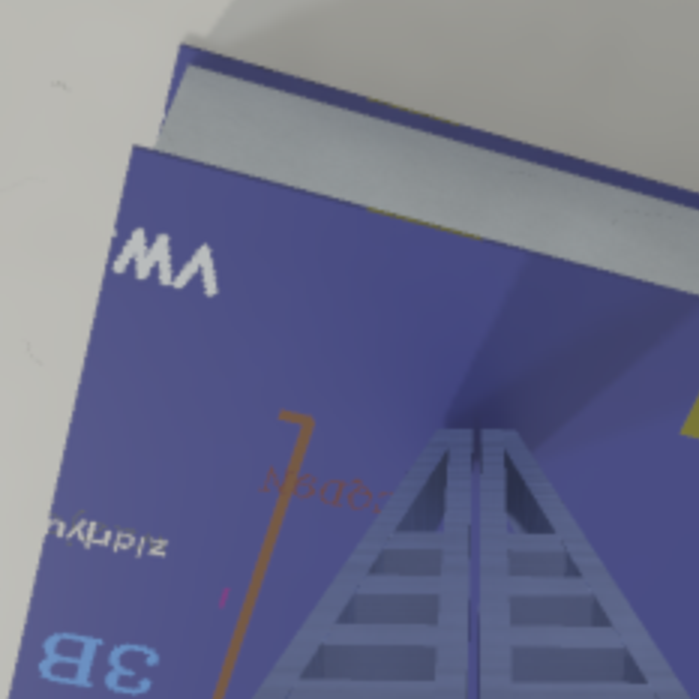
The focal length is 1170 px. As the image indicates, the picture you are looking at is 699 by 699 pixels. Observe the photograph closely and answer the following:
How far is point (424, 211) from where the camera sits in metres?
0.12

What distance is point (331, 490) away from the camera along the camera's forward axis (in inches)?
5.18

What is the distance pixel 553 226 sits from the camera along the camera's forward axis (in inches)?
5.07

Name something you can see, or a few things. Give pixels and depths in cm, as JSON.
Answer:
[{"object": "book", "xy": [691, 439], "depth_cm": 12.8}]

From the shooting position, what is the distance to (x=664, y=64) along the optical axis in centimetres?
13.8
